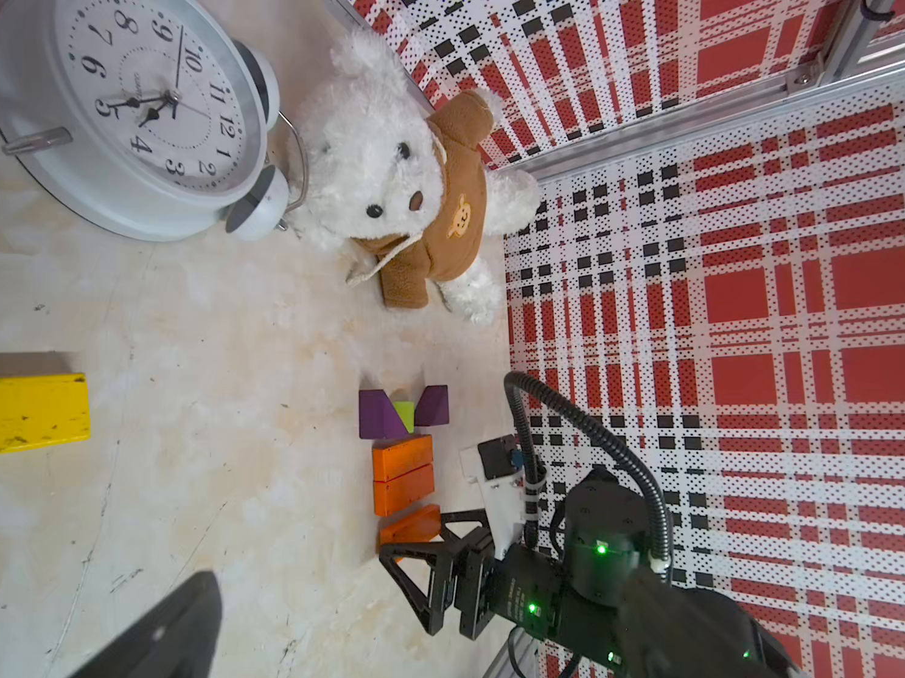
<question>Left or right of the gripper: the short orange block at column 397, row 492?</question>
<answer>Looks like left.</answer>
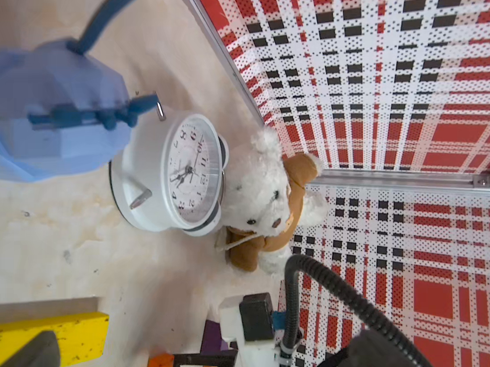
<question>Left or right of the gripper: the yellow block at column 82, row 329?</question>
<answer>Looks like left.</answer>
